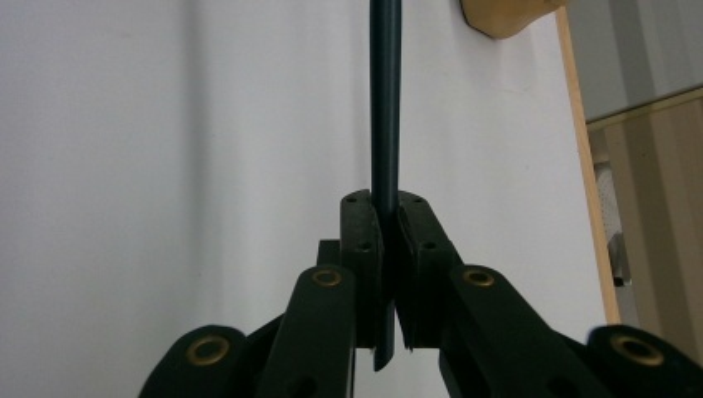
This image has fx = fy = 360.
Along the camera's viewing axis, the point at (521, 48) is 0.36 metres out.
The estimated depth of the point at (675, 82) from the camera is 1.12 metres.
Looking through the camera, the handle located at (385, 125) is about 0.08 metres away.
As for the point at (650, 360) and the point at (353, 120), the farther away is the point at (353, 120).
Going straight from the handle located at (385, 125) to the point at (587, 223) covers 0.38 metres.
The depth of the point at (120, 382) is 0.13 metres.
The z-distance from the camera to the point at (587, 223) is 0.37 metres.
